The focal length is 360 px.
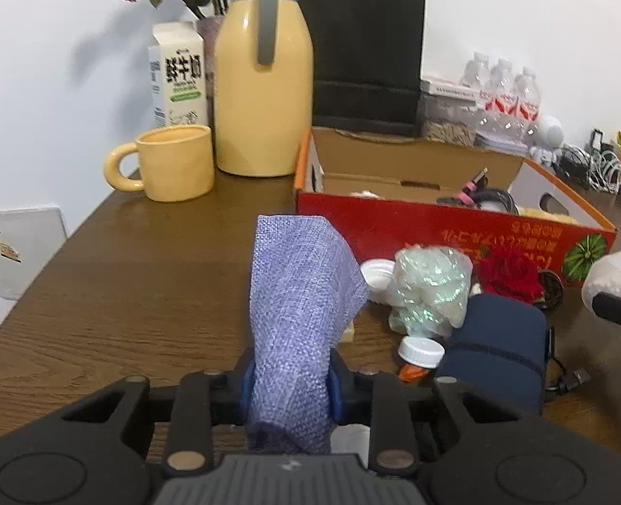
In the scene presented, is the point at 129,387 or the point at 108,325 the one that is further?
the point at 108,325

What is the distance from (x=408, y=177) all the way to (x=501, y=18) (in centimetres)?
49.3

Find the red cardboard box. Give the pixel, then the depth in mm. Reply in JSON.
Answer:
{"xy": [452, 231], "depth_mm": 273}

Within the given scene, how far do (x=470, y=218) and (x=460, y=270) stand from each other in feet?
0.24

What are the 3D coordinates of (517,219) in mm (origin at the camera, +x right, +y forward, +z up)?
(173, 261, 29)

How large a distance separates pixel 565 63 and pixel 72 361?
1023 mm

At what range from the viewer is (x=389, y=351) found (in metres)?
0.23

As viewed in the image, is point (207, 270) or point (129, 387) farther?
point (207, 270)

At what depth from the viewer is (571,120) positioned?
677 mm

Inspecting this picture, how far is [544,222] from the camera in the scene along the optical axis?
261mm

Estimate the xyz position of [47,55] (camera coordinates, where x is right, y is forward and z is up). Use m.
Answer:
(-0.585, 0.550, 0.460)

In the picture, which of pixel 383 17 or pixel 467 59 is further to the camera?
pixel 467 59

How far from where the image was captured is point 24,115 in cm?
61.4

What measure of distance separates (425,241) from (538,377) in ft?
0.47

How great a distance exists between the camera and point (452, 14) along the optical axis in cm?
57.0

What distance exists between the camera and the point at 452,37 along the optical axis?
59.8 cm

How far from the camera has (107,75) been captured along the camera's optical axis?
604mm

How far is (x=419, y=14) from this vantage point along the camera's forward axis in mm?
474
